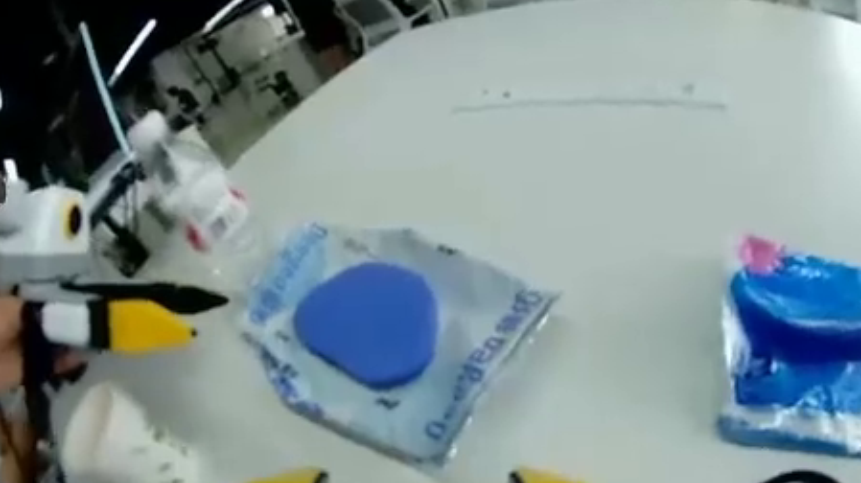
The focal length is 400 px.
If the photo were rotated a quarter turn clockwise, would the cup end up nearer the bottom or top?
Top.

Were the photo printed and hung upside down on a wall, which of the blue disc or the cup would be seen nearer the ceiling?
The cup.

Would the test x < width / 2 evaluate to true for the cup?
Yes.

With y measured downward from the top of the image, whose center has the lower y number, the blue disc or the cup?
The blue disc.

